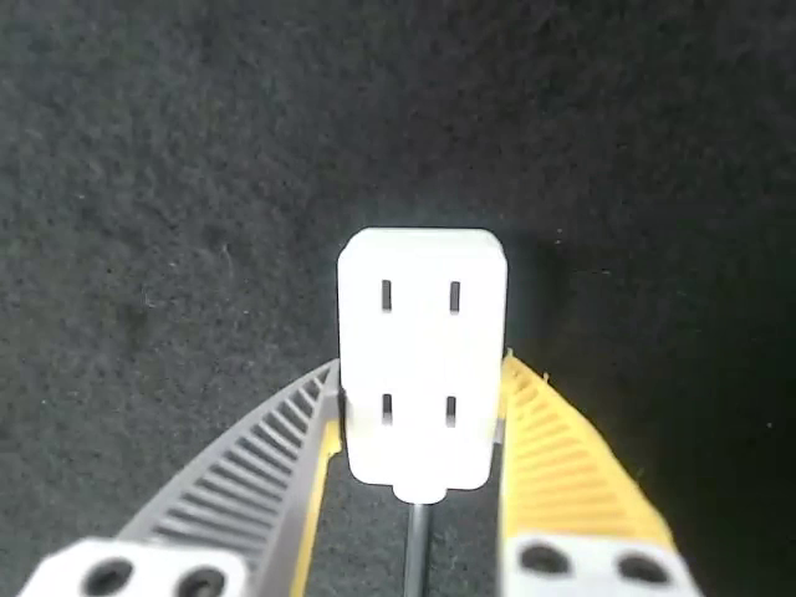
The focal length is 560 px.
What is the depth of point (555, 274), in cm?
12.0
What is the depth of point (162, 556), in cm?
7.3
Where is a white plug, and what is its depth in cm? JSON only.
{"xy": [421, 292], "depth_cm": 10.4}
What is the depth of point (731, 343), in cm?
11.9
